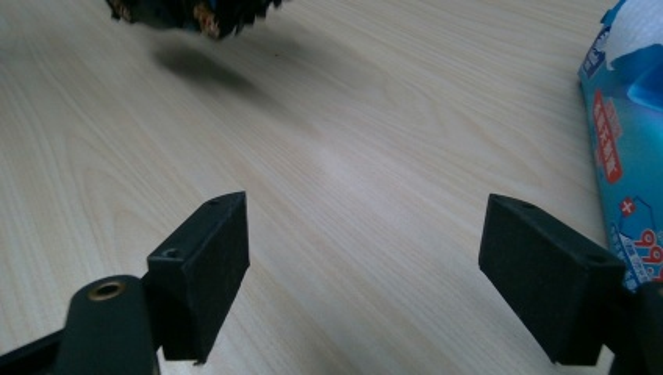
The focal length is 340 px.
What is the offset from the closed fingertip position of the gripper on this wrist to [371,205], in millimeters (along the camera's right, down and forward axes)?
(12, 3, 60)

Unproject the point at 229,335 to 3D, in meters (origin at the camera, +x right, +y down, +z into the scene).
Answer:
(-0.041, 0.060, 0.136)

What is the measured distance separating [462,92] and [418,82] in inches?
1.18

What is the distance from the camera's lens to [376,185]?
0.180 meters

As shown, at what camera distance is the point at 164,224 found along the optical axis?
0.170m

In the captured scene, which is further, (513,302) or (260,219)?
(260,219)

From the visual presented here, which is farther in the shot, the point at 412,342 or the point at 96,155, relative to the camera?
the point at 96,155

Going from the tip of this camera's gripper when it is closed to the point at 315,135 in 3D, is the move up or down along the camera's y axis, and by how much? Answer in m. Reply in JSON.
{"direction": "up", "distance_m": 0.038}

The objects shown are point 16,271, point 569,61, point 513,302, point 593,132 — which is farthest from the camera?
point 569,61

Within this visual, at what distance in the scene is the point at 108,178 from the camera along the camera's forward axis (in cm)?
19.1

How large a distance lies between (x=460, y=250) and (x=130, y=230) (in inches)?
6.30

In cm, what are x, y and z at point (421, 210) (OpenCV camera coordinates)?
(4.5, 1.1, 16.9)

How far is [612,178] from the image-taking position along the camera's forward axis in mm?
150

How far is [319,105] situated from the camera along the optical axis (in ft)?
0.731

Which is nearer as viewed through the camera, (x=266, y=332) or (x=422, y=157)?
(x=266, y=332)

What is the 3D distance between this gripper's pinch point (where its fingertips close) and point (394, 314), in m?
0.055

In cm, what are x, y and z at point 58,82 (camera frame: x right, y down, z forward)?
(-20.4, -7.9, 25.3)

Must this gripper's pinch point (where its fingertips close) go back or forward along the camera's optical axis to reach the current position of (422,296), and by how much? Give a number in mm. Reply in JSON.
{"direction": "forward", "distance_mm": 30}

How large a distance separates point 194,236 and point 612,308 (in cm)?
8.3

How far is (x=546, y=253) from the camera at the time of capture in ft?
0.240

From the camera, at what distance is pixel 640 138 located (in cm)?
13.6

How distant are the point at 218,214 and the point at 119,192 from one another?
0.135 m

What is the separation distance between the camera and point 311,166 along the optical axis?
0.190m

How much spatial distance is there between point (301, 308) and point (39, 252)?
0.132 meters

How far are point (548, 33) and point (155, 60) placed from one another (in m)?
0.311

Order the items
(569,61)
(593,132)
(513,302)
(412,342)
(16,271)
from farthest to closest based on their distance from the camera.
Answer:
(569,61) > (593,132) > (16,271) > (412,342) > (513,302)

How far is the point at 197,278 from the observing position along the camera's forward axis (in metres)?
0.067
